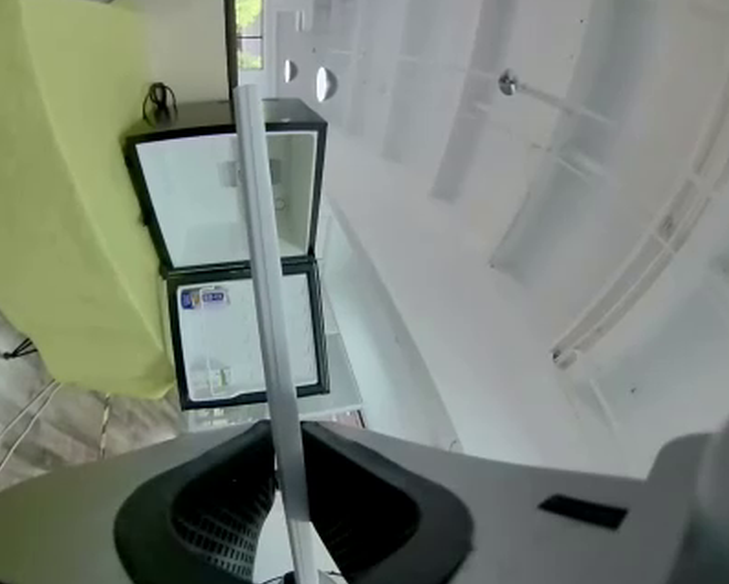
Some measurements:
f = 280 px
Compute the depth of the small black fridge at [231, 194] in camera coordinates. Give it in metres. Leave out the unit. 0.81
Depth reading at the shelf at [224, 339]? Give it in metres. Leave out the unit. 0.68
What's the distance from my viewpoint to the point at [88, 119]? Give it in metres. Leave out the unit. 0.27
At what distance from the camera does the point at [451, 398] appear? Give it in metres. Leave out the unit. 1.91
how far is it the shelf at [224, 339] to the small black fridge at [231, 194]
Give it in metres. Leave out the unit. 0.48
